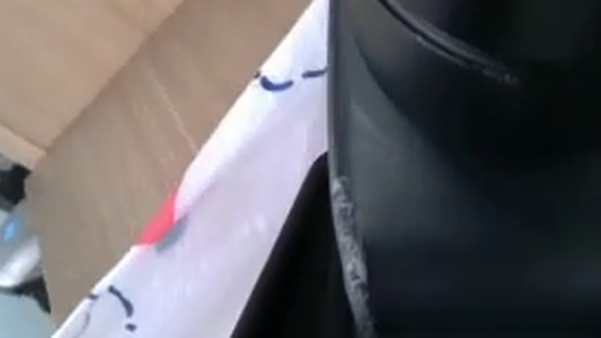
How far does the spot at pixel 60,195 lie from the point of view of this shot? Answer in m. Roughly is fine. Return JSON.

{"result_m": 0.52}

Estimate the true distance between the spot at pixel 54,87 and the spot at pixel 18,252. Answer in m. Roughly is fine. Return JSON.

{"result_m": 1.13}

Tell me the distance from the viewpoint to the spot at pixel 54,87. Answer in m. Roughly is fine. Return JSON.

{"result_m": 0.56}

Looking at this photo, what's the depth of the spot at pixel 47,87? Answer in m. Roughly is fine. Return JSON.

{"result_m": 0.56}

